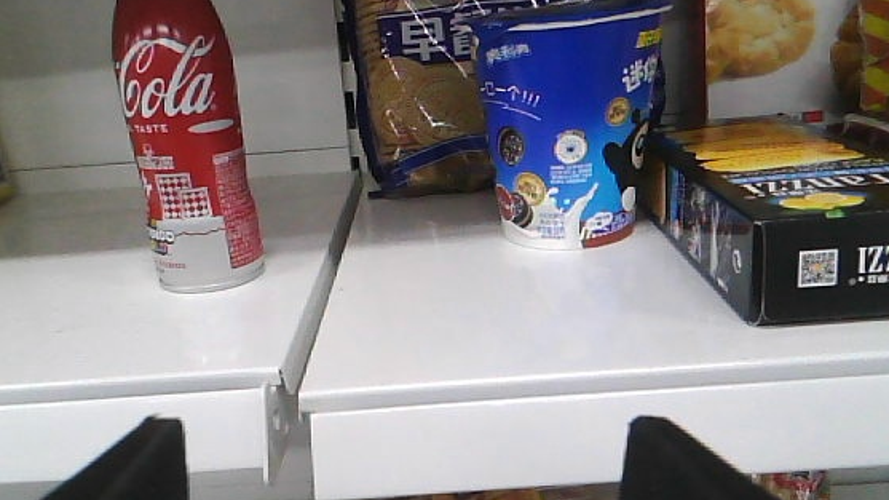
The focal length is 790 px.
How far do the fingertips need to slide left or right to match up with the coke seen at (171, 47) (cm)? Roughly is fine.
10 centimetres to the left
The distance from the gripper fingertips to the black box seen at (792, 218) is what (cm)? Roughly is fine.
20 centimetres
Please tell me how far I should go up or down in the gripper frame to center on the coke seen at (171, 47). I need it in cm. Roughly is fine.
4 centimetres up
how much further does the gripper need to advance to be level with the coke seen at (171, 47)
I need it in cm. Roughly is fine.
25 centimetres
